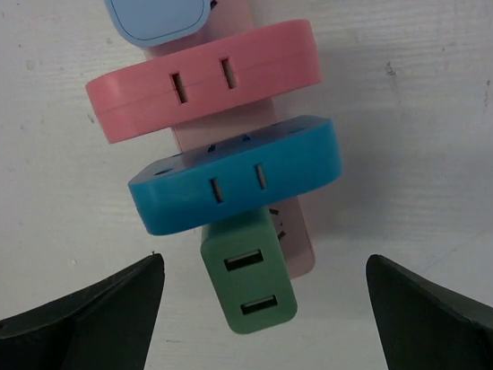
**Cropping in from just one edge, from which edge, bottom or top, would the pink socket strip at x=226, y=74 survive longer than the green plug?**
bottom

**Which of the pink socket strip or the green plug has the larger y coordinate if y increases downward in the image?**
the green plug

